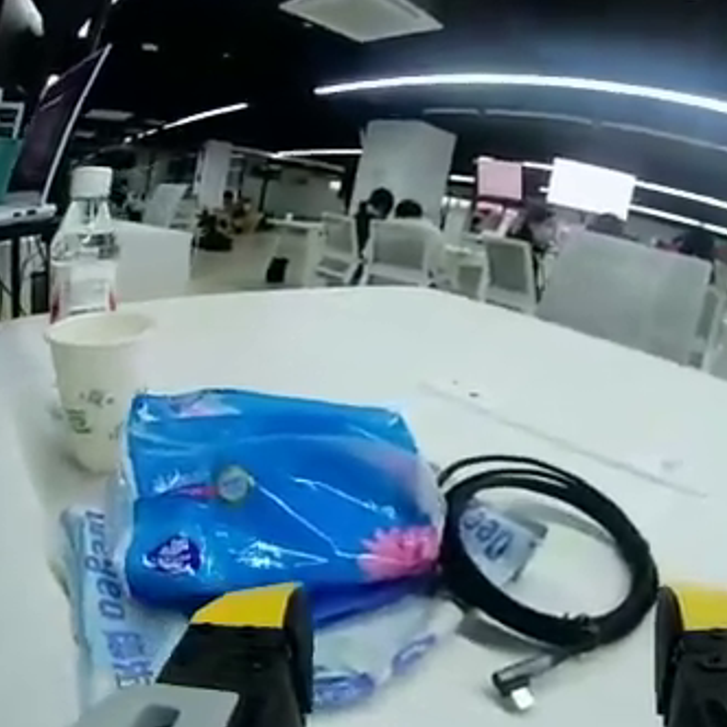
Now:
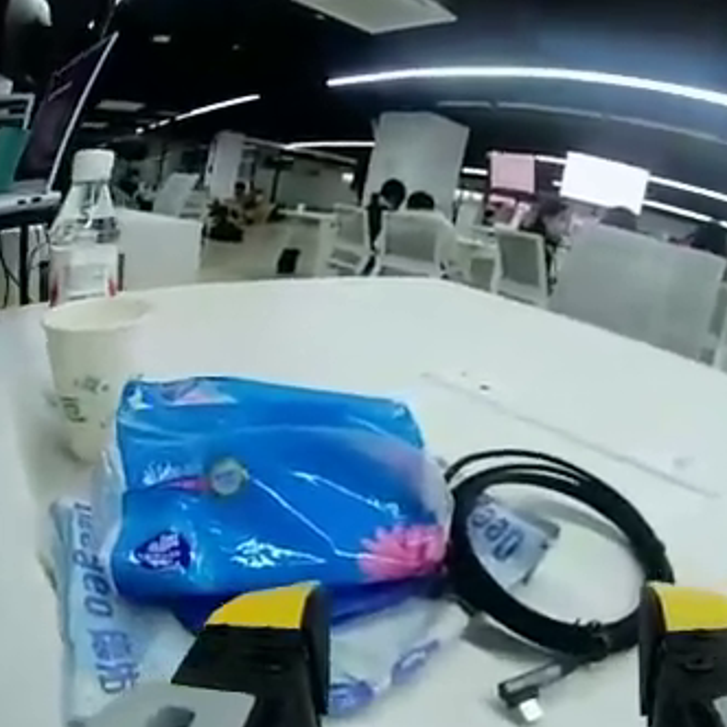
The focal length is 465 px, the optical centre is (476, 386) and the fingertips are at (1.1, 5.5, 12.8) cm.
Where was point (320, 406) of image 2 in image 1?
[319, 416]
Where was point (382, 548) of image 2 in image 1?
[381, 548]
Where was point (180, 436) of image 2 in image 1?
[187, 446]
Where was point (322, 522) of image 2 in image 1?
[324, 525]
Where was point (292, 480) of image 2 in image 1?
[294, 486]
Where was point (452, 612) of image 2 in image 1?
[446, 608]
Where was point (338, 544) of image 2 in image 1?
[339, 545]
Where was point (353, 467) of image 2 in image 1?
[351, 473]
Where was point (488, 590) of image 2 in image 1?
[481, 588]
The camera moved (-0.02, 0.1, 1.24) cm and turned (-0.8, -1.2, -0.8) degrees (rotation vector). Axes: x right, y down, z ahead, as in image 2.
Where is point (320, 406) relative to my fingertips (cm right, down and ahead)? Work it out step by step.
Same point in image 1: (319, 416)
Lens distortion: too large to triangulate
Depth ≈ 18.5 cm
Right of the camera ≈ -6.5 cm
Down from the camera ≈ 0.8 cm
Offset = (right, down, depth) − fingertips = (-6.5, 0.8, 18.5) − (1.1, 5.5, 12.8) = (-7.6, -4.7, 5.7) cm
If I closed now, would that point be between the fingertips? no
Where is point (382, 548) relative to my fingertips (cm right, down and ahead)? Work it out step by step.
Same point in image 1: (381, 548)
Lens distortion: small
Corrected for the turn = (381, 548) rotated by (0.8, 1.2, 0.8) degrees = (389, 539)
Shift in y = 539 − 548 = -9 px, too small to triangulate
Depth ≈ 16.9 cm
Right of the camera ≈ -3.7 cm
Down from the camera ≈ 6.3 cm
Offset = (right, down, depth) − fingertips = (-3.7, 6.3, 16.9) − (1.1, 5.5, 12.8) = (-4.8, 0.8, 4.1) cm
If I closed now, would that point be between the fingertips? no
